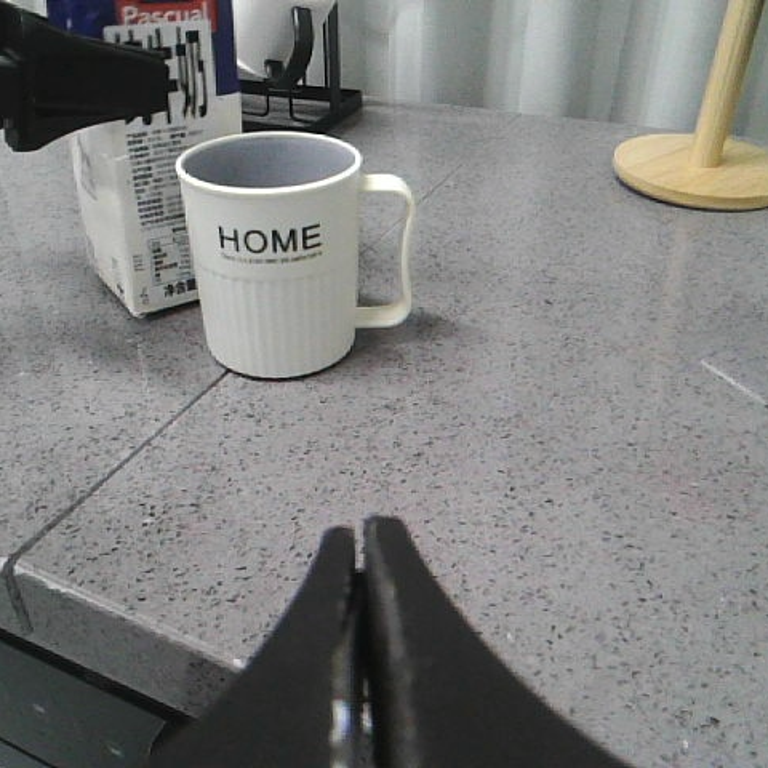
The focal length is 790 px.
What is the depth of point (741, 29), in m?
0.53
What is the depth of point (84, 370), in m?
0.39
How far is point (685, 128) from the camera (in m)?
0.72
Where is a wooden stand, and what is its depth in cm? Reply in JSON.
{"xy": [704, 168], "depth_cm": 57.8}
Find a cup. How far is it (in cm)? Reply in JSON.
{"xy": [271, 196], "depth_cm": 32.2}
